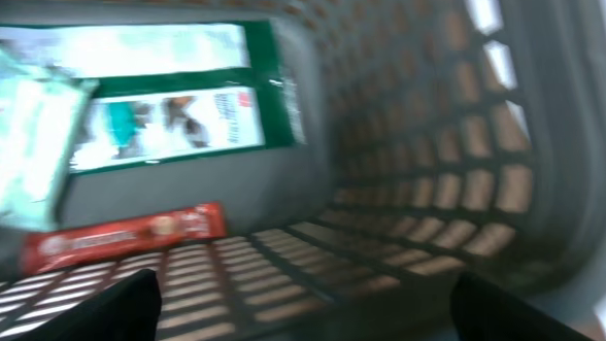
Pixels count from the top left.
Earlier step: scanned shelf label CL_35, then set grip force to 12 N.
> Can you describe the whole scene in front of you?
I'm looking down into a dark grey plastic basket with slotted sides. On its flat base are some green and white packages and a long red packet, all a bit blurry. Two dark shapes, probably my gripper's fingers, show at the bottom edge of the view.
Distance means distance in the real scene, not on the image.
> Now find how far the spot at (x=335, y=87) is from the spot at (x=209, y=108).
5.1 inches.
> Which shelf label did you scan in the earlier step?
CL_35
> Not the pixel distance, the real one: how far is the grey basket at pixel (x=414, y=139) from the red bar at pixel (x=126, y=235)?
10.3 inches.
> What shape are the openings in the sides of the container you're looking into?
Roughly rectangular, with rounded corners
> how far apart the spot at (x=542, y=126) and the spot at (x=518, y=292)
3.7 inches.
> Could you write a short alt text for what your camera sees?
Packaged items inside a slotted plastic basket
